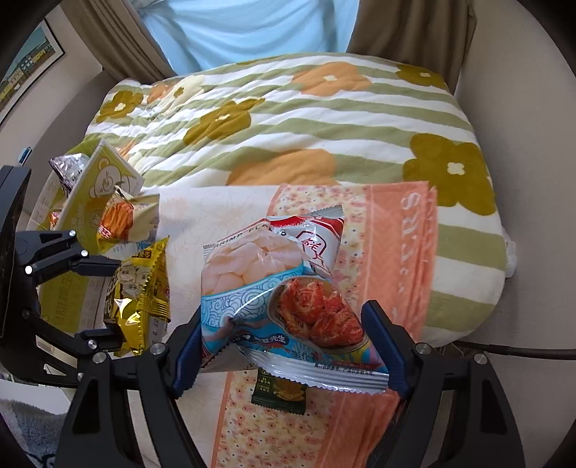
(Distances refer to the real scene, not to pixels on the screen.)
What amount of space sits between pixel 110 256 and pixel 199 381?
6.75 inches

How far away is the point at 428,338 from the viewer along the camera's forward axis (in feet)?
1.088

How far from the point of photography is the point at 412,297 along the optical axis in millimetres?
140

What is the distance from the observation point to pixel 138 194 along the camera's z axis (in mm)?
292

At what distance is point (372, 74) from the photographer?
1.852ft

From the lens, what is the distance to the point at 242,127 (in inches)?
21.64

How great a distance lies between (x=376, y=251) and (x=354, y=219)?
39mm

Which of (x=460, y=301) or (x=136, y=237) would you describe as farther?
(x=460, y=301)

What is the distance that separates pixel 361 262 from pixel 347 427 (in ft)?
0.498

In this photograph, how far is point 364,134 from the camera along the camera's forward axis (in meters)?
0.460

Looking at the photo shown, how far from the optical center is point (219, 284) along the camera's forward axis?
0.334 feet

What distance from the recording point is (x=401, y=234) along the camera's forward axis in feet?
0.621

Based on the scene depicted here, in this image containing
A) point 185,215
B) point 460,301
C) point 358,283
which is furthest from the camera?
point 460,301

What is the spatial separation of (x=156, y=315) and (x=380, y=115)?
625 millimetres

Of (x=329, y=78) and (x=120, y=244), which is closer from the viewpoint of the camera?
(x=120, y=244)

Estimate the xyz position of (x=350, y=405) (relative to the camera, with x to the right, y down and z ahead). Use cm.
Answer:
(5.3, 13.5, 14.5)

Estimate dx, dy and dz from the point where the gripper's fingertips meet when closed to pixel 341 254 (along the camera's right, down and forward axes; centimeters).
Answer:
(4.7, -2.8, 7.0)

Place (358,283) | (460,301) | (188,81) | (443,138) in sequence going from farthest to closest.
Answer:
1. (188,81)
2. (443,138)
3. (460,301)
4. (358,283)

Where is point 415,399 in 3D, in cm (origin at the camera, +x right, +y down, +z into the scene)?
(4.0, 4.9, 4.8)

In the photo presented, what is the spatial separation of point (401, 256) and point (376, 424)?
0.148 meters

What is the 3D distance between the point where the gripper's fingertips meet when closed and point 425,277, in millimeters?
102

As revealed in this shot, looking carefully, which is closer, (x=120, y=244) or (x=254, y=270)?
(x=254, y=270)

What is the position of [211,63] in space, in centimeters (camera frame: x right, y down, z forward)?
(-45.8, -108.9, 92.6)

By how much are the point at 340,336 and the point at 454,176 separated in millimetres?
477

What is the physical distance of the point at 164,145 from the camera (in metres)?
0.609

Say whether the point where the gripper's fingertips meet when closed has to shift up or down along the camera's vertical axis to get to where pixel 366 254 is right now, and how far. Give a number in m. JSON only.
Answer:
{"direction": "up", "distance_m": 0.028}

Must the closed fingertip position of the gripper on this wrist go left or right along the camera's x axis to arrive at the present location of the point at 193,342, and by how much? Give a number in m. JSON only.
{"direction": "left", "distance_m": 0.041}
